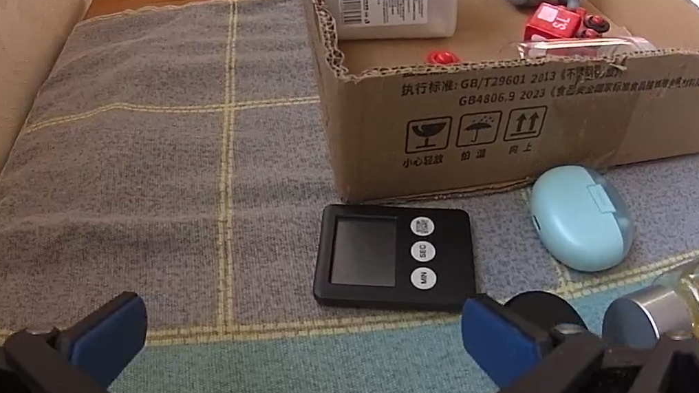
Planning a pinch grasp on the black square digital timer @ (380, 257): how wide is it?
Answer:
6.9 cm
